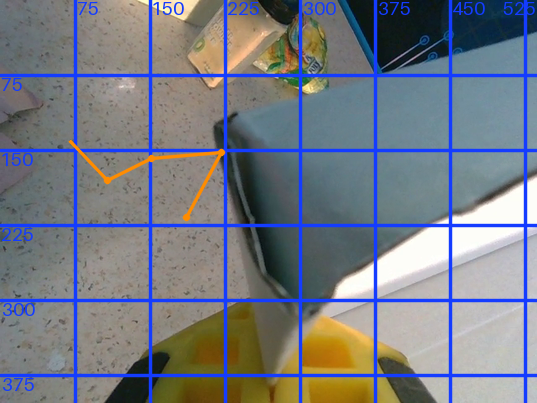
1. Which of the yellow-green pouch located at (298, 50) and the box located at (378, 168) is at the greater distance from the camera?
yellow-green pouch
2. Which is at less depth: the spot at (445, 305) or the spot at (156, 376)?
spot at (156, 376)
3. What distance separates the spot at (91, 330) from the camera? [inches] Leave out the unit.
7.1
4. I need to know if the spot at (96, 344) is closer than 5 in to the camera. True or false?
False.
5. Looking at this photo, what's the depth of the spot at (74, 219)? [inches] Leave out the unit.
7.7
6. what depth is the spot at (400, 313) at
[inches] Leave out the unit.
6.6
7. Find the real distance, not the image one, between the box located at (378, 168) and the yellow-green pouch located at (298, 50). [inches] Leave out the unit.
14.7
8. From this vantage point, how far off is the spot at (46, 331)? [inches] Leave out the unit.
6.6
